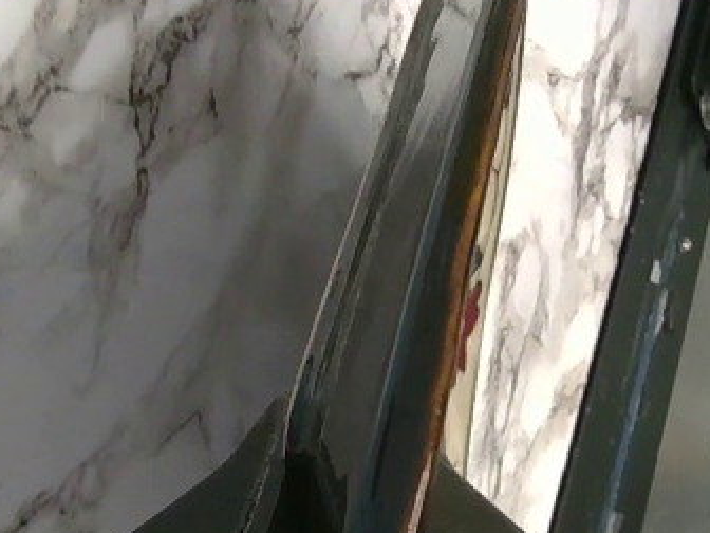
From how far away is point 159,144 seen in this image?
214mm

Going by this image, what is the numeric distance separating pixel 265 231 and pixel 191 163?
3.3 cm

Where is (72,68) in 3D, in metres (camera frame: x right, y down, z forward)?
(-0.065, -0.045, 0.195)

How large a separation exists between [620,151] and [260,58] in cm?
28.5

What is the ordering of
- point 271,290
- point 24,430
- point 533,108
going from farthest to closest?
point 533,108, point 271,290, point 24,430

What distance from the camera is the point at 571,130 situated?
41.3 cm

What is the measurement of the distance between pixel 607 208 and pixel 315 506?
1.291 ft

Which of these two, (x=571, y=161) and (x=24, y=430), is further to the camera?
(x=571, y=161)

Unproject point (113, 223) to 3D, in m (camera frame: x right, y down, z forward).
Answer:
(-0.058, -0.010, 0.204)

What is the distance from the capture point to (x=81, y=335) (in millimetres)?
197

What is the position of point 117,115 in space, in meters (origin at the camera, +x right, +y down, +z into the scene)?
(-0.057, -0.036, 0.204)

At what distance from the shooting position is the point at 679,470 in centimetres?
58.1

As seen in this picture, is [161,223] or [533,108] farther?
[533,108]

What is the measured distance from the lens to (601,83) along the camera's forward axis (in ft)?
1.441

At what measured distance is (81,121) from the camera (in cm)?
19.6

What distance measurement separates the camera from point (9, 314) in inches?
7.22

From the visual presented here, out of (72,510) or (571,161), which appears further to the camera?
(571,161)

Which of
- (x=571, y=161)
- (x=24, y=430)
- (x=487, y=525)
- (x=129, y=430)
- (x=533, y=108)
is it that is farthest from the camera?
(x=571, y=161)

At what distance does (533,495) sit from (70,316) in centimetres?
27.2

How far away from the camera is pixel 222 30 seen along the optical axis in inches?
9.05

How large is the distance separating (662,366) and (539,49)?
0.255m

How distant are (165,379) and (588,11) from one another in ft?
1.012

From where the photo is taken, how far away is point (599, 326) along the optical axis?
1.487 ft
